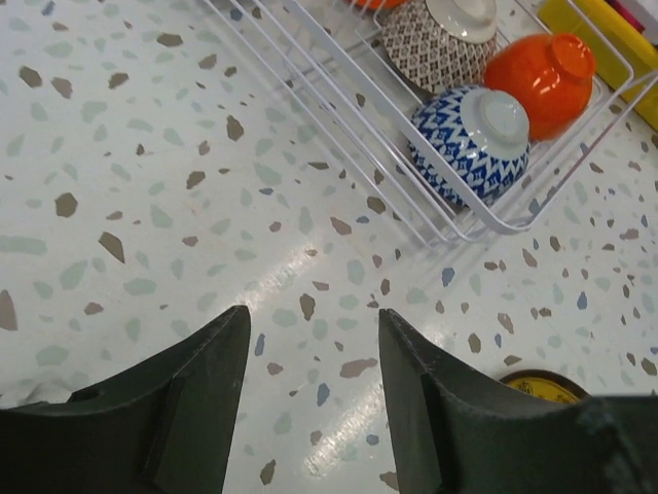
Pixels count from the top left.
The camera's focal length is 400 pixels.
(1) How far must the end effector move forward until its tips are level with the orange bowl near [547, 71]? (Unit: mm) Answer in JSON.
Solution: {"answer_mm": 286}
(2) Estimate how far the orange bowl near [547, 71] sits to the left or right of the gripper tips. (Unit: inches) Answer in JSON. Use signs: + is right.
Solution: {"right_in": 8.1}
